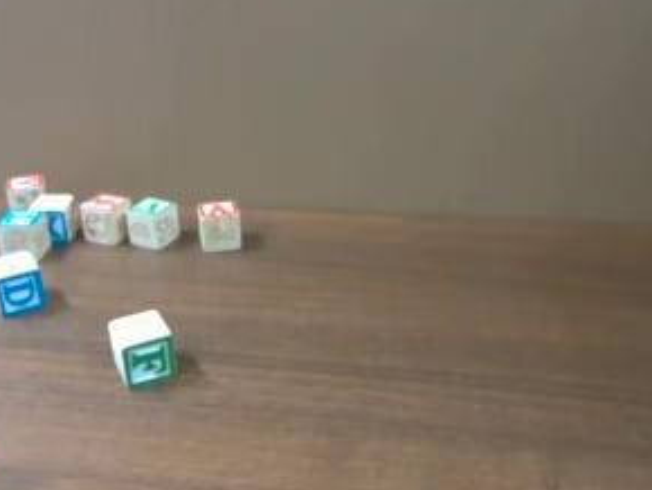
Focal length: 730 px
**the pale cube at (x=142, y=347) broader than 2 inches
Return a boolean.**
false

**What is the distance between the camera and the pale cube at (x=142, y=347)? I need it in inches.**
16.1 inches

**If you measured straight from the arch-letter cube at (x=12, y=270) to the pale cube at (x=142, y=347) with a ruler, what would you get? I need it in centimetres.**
13.2 centimetres

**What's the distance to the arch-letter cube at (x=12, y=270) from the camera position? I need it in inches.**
18.9 inches

